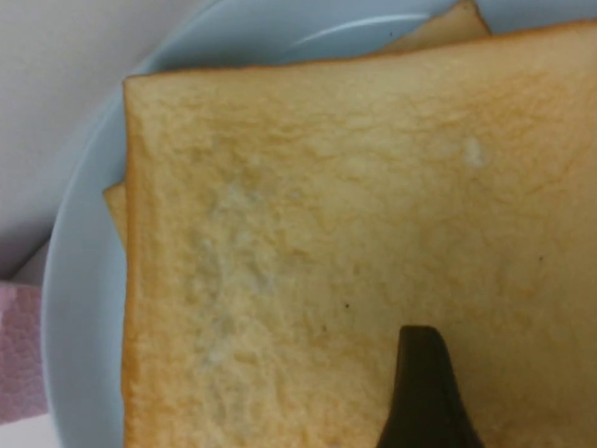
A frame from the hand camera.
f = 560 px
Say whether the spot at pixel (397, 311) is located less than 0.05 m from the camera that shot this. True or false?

false

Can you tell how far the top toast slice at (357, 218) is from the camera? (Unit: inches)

Around 5.0 in.

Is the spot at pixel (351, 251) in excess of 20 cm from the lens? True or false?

false

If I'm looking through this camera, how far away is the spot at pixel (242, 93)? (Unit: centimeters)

Its depth is about 14.3 cm.

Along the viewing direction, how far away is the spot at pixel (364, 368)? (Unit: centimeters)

12.2 cm.

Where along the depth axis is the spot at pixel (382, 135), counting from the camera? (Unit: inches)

The camera is 5.1 in from the spot at pixel (382, 135).

